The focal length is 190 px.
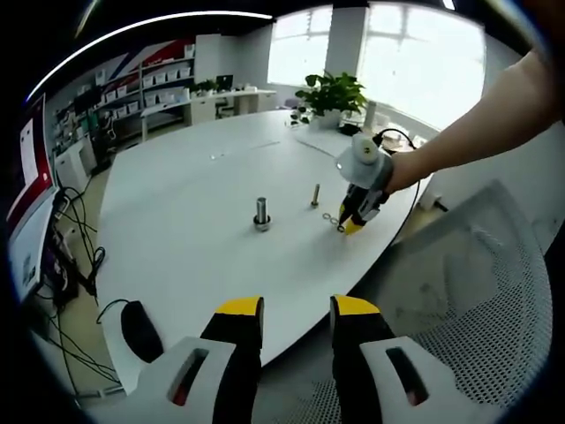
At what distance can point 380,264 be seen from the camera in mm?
360

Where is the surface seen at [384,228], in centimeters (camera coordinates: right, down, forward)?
(21.7, 3.1, 41.0)

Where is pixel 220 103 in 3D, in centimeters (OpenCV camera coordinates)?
(-185.0, -280.8, 384.6)

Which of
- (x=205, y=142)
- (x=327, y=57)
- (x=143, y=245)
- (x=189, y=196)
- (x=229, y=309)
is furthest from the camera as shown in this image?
(x=327, y=57)

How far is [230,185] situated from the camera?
47.9 centimetres

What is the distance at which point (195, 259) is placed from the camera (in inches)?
11.90

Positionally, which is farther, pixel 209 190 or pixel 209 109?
pixel 209 109

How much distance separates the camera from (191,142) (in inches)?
28.38

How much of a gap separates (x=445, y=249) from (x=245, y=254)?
0.355 meters

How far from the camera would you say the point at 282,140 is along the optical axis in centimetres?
77.5

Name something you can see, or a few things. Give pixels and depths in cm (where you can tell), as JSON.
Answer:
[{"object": "black mouse", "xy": [139, 329]}, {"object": "washers", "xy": [332, 218], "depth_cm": 41.7}, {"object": "potted plant", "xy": [331, 92], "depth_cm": 85.4}, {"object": "mesh chair", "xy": [477, 309]}, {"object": "stud", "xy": [262, 213], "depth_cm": 34.9}]

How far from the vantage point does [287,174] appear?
0.547 meters

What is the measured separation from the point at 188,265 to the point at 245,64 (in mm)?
5712

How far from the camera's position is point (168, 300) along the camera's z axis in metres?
0.233

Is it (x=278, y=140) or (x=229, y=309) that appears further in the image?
(x=278, y=140)

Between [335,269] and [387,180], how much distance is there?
0.178 metres

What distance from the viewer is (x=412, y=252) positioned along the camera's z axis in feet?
1.027

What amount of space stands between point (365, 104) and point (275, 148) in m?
0.847
